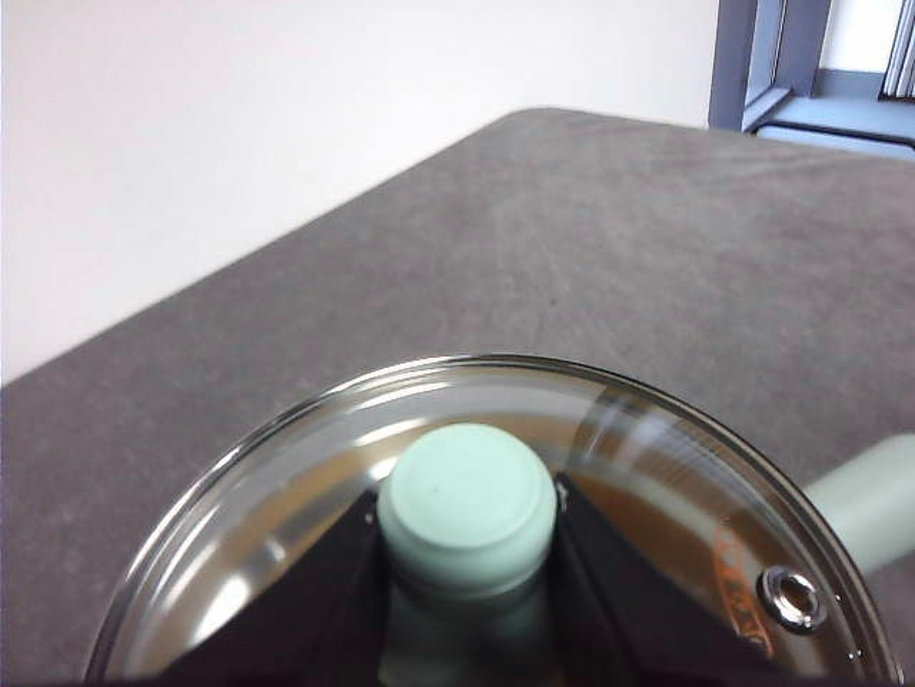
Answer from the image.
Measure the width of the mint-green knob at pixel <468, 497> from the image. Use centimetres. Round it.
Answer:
~3 centimetres
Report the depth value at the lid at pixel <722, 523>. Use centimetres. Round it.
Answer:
~15 centimetres
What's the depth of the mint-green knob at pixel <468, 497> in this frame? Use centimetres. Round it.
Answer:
~11 centimetres
